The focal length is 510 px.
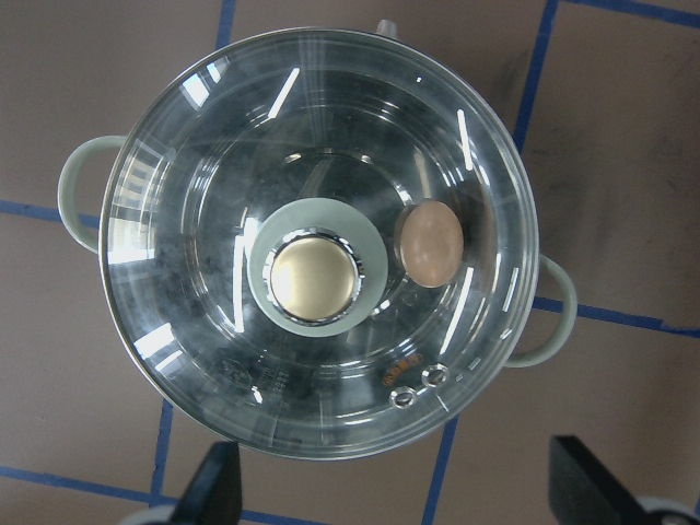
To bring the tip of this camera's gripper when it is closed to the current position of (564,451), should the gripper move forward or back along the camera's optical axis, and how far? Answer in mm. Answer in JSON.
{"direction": "back", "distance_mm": 26}

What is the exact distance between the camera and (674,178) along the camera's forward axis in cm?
40.3

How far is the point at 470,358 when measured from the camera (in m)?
0.30

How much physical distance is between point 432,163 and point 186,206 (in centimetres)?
15.7

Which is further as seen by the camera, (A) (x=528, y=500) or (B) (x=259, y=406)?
(A) (x=528, y=500)

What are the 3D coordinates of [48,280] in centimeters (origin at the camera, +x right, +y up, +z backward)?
(-25.7, -1.8, -42.0)

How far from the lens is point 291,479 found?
445mm

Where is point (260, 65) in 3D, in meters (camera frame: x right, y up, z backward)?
(-0.054, 0.109, -0.282)

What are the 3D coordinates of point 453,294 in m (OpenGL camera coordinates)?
(0.063, -0.023, -0.330)

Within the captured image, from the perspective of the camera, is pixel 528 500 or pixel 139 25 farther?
pixel 528 500

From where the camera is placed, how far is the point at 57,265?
0.42 metres

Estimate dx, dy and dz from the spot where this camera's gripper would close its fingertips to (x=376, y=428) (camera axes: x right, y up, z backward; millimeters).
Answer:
(1, -39, -137)

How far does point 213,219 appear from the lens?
1.082 feet

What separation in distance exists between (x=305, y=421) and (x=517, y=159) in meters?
0.20

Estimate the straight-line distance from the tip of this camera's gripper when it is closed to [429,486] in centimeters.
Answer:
32.2

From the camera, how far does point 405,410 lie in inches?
11.76

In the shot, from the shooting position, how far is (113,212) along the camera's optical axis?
11.12 inches

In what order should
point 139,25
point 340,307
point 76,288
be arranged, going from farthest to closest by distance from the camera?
point 76,288 > point 139,25 > point 340,307

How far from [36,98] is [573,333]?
0.47 metres

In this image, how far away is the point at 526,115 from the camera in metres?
0.40

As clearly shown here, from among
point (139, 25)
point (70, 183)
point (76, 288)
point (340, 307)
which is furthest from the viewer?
point (76, 288)

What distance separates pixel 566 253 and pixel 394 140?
0.18 meters

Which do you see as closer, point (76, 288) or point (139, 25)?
point (139, 25)

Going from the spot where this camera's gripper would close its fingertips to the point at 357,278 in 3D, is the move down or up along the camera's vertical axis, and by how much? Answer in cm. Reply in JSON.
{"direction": "up", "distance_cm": 5.2}

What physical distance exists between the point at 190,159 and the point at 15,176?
0.664ft

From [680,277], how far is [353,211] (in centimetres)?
32.3

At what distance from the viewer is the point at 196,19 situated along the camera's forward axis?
0.39 m
